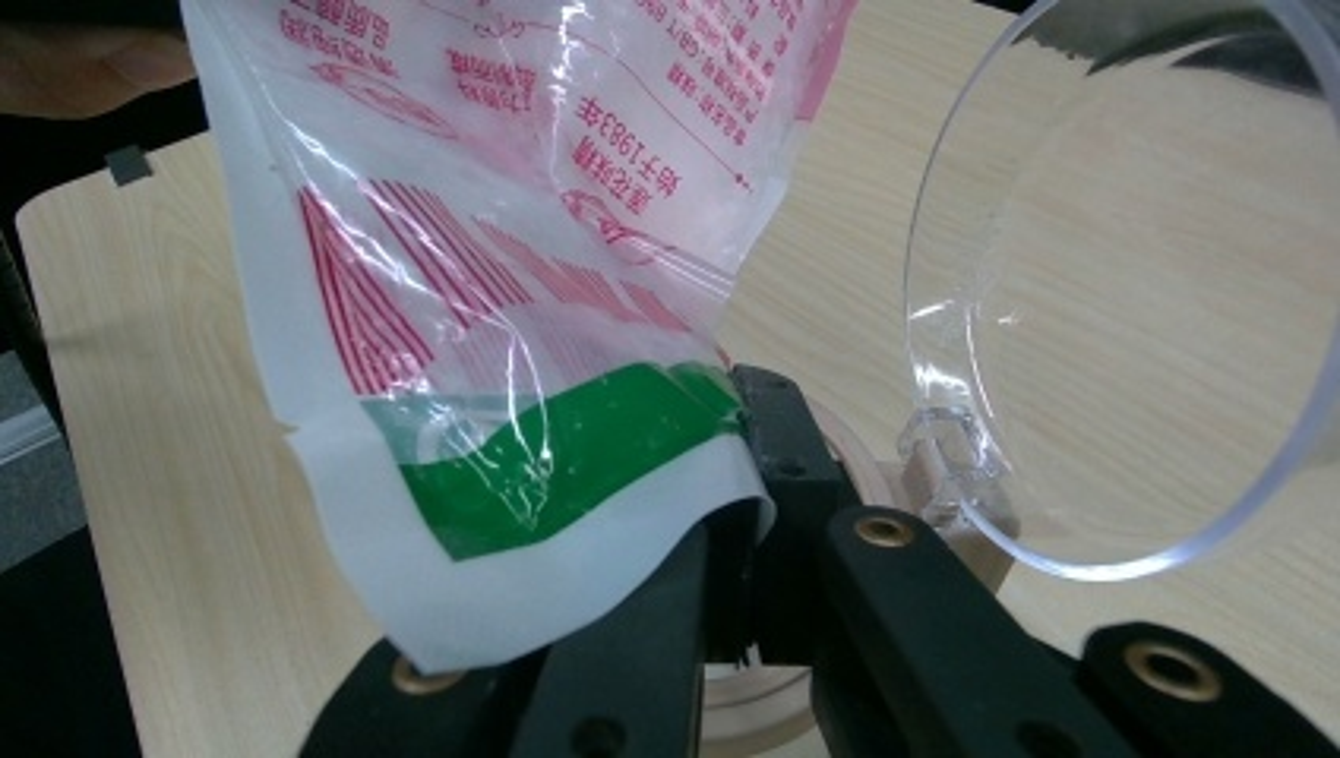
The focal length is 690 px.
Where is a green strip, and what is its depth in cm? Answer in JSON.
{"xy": [500, 497], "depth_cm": 7.0}
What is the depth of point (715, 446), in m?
0.082
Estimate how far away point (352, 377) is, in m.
0.073
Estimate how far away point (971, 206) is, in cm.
12.3
